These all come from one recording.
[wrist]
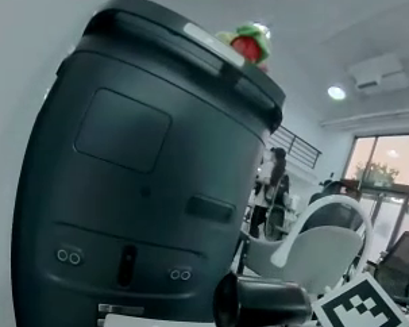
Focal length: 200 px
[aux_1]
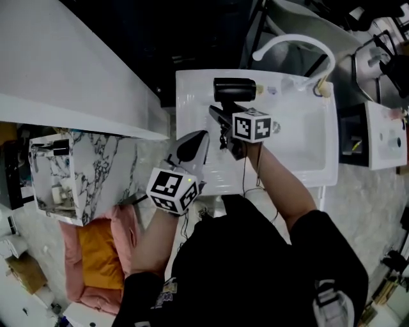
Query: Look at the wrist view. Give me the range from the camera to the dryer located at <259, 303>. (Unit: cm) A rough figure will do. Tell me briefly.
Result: 18 cm from the camera.
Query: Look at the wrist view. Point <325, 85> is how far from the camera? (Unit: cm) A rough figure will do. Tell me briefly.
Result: Somewhere near 543 cm.
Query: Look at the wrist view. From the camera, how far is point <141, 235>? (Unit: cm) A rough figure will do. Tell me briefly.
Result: 42 cm from the camera.
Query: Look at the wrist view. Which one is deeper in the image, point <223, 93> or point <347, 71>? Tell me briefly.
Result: Point <347, 71>.
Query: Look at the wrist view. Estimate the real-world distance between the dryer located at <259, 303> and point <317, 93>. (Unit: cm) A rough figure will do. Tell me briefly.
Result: I'd say 702 cm.
